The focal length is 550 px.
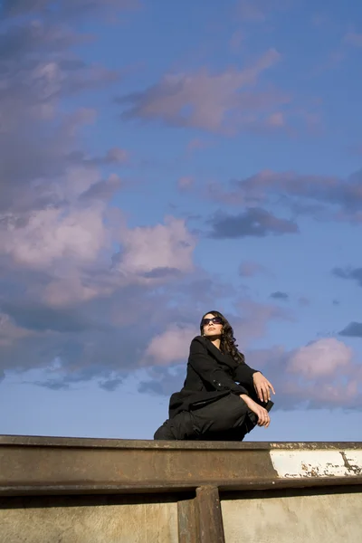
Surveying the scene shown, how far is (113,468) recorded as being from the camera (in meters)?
3.20

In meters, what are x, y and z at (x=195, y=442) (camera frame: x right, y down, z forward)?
(0.09, 1.08, 3.48)

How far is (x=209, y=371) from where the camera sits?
4652 mm

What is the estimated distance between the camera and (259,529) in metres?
3.58

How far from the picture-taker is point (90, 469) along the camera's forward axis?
10.3 ft

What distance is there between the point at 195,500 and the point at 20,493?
1055 mm

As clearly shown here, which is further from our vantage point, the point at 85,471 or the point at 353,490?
the point at 353,490

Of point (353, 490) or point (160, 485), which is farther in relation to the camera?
point (353, 490)

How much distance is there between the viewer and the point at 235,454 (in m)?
3.64

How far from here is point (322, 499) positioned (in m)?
3.93

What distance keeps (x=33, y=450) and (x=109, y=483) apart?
0.48m

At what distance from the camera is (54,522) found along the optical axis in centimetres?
304

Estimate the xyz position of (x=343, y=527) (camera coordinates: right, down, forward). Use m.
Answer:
(1.14, 1.80, 3.89)

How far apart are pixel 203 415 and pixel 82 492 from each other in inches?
52.9

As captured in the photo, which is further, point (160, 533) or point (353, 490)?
point (353, 490)

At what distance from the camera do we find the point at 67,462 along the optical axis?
3100 millimetres

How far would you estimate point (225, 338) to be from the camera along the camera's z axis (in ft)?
17.5

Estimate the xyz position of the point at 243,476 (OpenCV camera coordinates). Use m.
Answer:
(0.41, 1.33, 3.60)

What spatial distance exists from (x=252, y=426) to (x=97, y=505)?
164 cm

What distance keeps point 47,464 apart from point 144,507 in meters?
0.68

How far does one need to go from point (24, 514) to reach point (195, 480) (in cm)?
102
